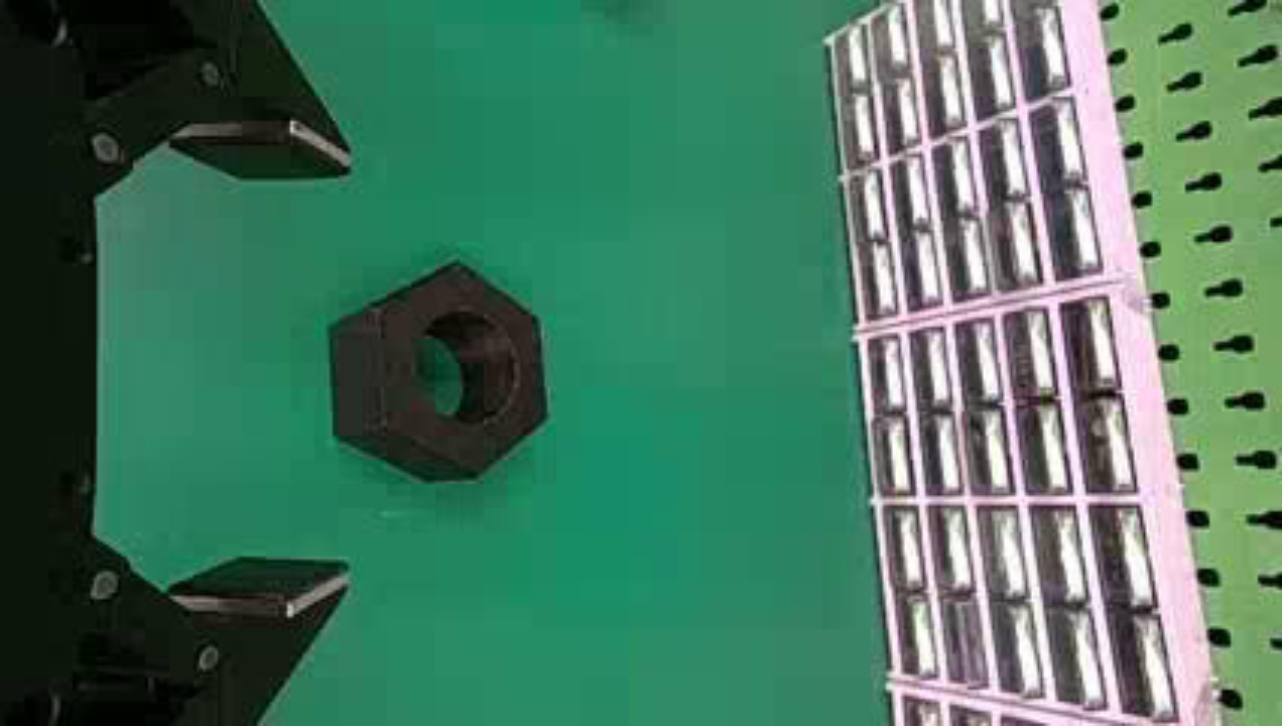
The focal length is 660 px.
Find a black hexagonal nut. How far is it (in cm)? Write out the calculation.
Position in the image: (452, 310)
Endpoints: (335, 377), (543, 368)
Span in the image = √((543 − 335)² + (377 − 368)²) = 208 px
Physical span ≈ 9.2 cm
Depth = focal length × physical span / span in the image = 660 × 9.2 / 208 = 29.2 cm
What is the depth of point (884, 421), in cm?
62.3
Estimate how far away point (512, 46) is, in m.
0.401
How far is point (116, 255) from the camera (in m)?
0.250
